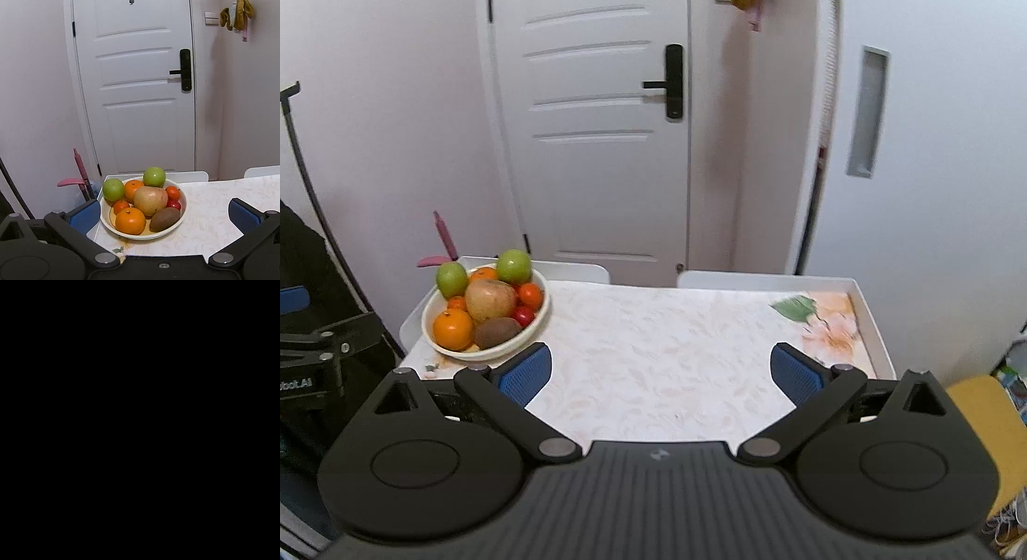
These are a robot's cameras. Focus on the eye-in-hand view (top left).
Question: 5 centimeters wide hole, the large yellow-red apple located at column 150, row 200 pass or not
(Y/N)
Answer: N

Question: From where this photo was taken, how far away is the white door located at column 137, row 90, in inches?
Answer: Its depth is about 50.0 inches.

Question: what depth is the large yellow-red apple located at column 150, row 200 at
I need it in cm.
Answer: It's about 40.2 centimeters away.

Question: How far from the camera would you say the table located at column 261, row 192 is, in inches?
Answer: Estimated at 19.0 inches.

